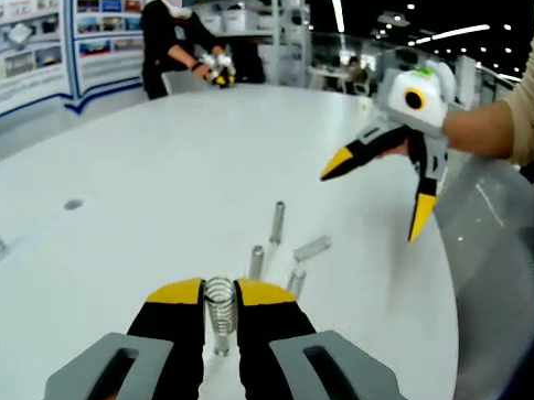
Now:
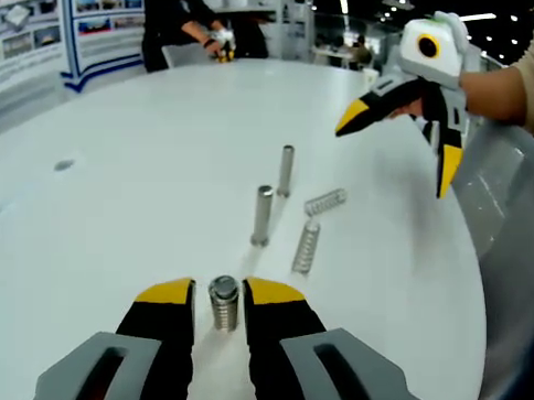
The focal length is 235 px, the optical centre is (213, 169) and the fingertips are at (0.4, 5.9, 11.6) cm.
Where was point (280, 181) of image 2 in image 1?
[273, 231]
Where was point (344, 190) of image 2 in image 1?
[330, 236]
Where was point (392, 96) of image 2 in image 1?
[377, 143]
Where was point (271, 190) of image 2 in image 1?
[263, 248]
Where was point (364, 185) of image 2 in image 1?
[349, 227]
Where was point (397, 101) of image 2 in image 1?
[383, 147]
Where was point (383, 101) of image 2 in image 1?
[367, 149]
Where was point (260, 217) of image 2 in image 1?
[254, 271]
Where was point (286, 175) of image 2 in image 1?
[277, 226]
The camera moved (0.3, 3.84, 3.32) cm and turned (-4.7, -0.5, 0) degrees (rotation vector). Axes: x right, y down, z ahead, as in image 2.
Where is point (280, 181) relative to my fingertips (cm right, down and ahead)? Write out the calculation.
Match in image 1: (273, 231)
Lens distortion: too large to triangulate
Depth by eye: about 24.0 cm
Right of the camera: about 7.1 cm
Down from the camera: about 1.2 cm
From the fingertips = (right, down, depth) - fingertips = (7.1, 1.2, 24.0) - (0.4, 5.9, 11.6) = (6.7, -4.7, 12.4) cm
Would closing now pinch that exact spot? no
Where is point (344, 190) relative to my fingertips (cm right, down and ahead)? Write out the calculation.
Match in image 1: (330, 236)
Lens distortion: too large to triangulate
Depth by eye: about 23.1 cm
Right of the camera: about 14.6 cm
Down from the camera: about 2.3 cm
From the fingertips = (right, down, depth) - fingertips = (14.6, 2.3, 23.1) - (0.4, 5.9, 11.6) = (14.2, -3.6, 11.5) cm
Would closing now pinch that exact spot? no
